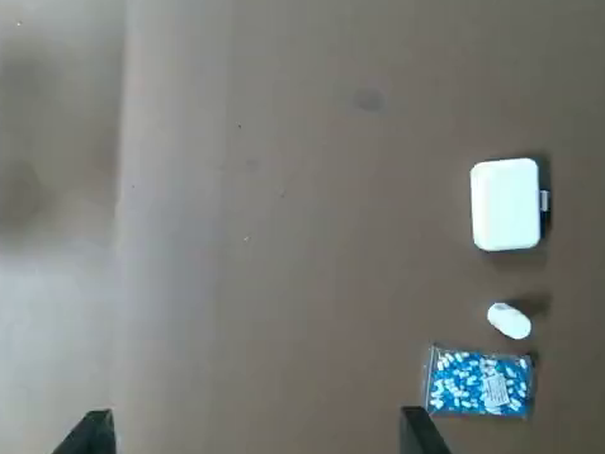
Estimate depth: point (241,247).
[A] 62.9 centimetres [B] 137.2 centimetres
A
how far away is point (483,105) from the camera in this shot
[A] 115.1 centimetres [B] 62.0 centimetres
B
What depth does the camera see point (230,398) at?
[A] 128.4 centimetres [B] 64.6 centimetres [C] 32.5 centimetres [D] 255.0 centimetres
B
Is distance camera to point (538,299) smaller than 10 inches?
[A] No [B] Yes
A
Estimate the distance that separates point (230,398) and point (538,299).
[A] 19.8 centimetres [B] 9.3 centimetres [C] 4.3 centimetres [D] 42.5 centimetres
D
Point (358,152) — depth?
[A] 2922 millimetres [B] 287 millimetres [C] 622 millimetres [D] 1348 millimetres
C
